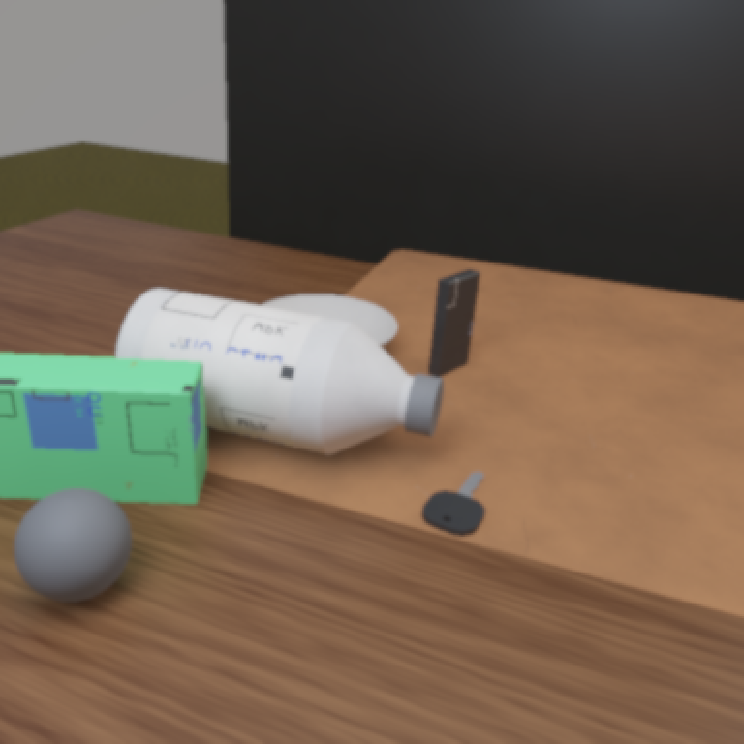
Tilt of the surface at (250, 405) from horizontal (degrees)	89
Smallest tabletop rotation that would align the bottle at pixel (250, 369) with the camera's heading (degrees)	75
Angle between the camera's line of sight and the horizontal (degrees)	27
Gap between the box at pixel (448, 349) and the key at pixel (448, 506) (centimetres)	10.8
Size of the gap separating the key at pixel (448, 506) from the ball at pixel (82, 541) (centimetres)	13.1
